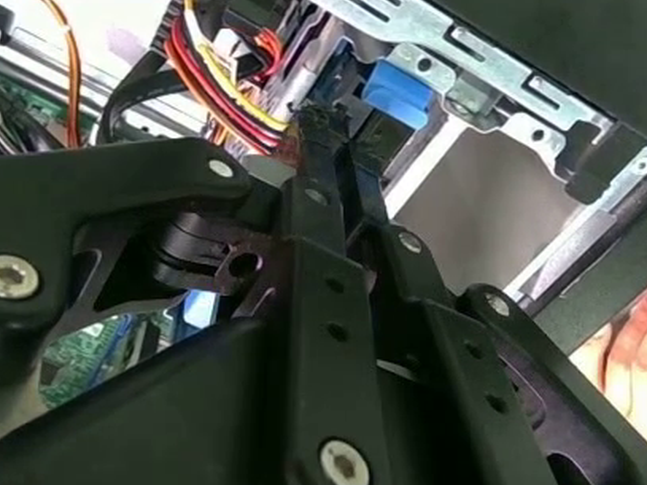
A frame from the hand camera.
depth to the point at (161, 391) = 71mm
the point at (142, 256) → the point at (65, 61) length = 236mm
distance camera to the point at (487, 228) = 239mm
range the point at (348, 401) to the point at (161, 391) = 21mm
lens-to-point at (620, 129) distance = 151mm
